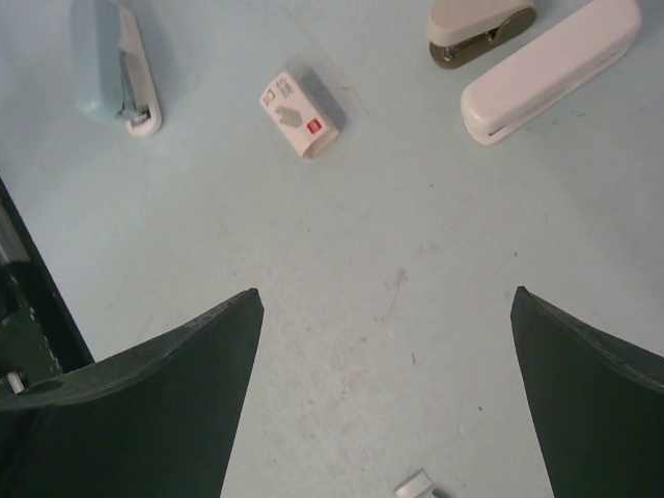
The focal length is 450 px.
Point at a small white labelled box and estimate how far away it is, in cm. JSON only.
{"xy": [304, 125], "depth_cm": 30.2}
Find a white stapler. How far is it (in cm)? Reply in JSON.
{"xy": [472, 25], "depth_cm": 25.4}
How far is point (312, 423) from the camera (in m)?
0.325
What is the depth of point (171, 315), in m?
0.357
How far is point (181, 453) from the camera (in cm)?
9.1
